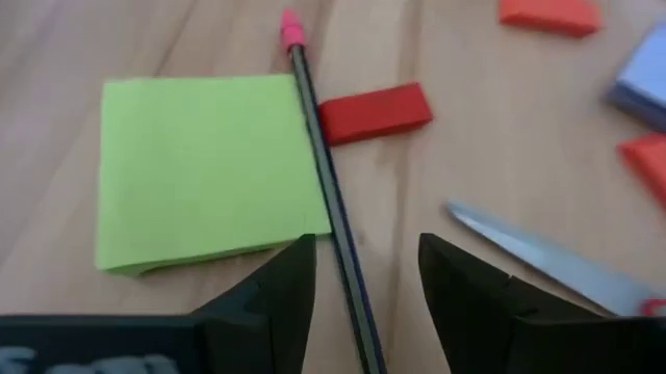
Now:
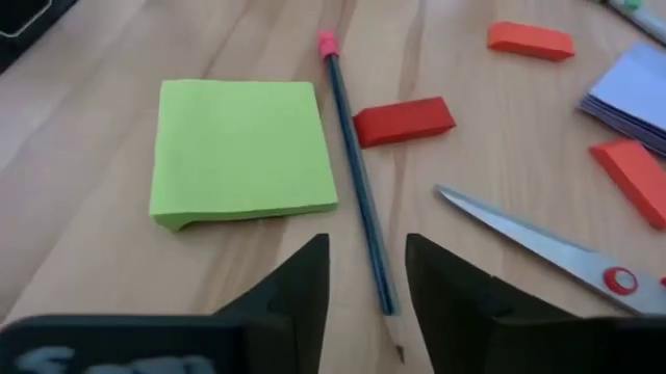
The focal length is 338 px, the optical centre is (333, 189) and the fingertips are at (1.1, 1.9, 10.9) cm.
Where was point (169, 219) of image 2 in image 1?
[124, 270]
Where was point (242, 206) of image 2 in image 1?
[212, 246]
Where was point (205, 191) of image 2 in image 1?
[166, 231]
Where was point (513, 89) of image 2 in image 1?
[528, 74]
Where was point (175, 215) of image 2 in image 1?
[130, 266]
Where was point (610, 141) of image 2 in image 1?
[641, 137]
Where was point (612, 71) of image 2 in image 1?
[645, 48]
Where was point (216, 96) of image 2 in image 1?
[172, 100]
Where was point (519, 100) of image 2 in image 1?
[536, 87]
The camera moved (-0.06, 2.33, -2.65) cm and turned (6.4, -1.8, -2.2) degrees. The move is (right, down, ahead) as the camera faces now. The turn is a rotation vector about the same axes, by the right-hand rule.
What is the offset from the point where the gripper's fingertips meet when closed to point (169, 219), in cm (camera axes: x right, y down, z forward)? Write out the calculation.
Same point in image 1: (124, 270)
Lens distortion: small
Without the rotation = (124, 270) rotated by (-6.4, 1.8, 2.2) degrees = (128, 301)
Shift in y = 301 - 219 = 82 px
Pixels from centre = 301 - 189 = 112 px
Depth = (focal length * move down - pixels from centre * move ahead) / shift = (338 * 2.33 - 112 * (-2.65)) / 82 = (787.54 - (-296.8)) / 82 = 1084.34 / 82 = 13.2 cm
Right of the camera = (x - centre x) * depth / focal length = (169 - 333) * 13.2 / 338 = -6.4 cm
Down from the camera = (y - centre y) * depth / focal length = (219 - 189) * 13.2 / 338 = 1.2 cm
From the fingertips = (right, down, depth) - fingertips = (-6.4, 1.2, 13.2) - (1.1, 1.9, 10.9) = (-7.5, -0.7, 2.3) cm
Between the fingers? no
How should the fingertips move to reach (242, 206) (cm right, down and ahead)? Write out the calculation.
Same point in image 1: (212, 246)
Lens distortion: small
Without the rotation = (212, 246) rotated by (-6.4, 1.8, 2.2) degrees = (218, 280)
Shift in y = 280 - 206 = 74 px
Pixels from centre = 280 - 189 = 91 px
Depth = (focal length * move down - pixels from centre * move ahead) / shift = (338 * 2.33 - 91 * (-2.65)) / 74 = (787.54 - (-241.15)) / 74 = 1028.69 / 74 = 13.9 cm
Right of the camera = (x - centre x) * depth / focal length = (242 - 333) * 13.9 / 338 = -3.7 cm
Down from the camera = (y - centre y) * depth / focal length = (206 - 189) * 13.9 / 338 = 0.7 cm
From the fingertips = (right, down, depth) - fingertips = (-3.7, 0.7, 13.9) - (1.1, 1.9, 10.9) = (-4.8, -1.2, 3.0) cm
Between the fingers? no
